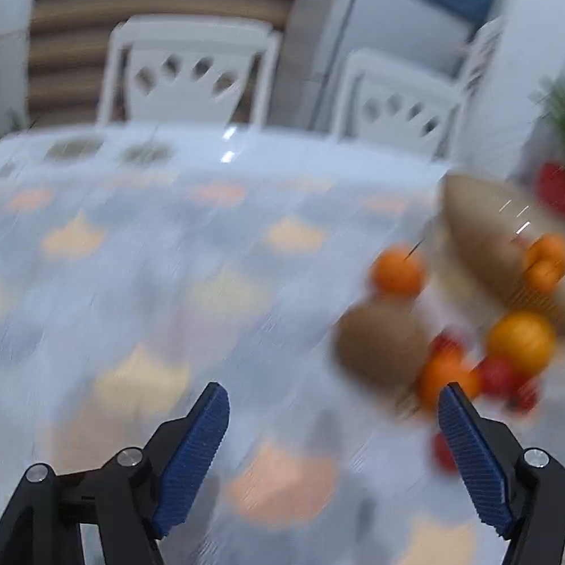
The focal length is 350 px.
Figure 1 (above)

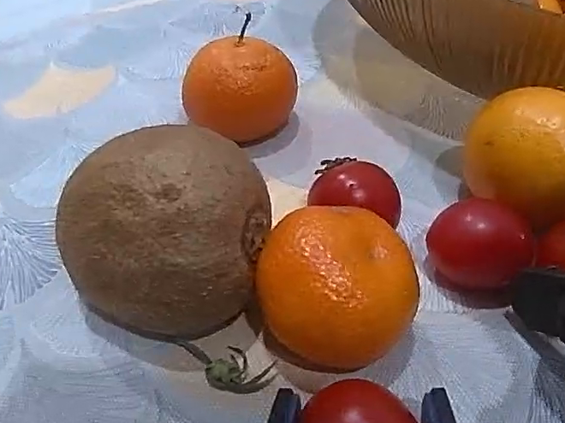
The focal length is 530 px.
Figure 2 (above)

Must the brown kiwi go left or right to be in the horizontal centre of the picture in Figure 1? left
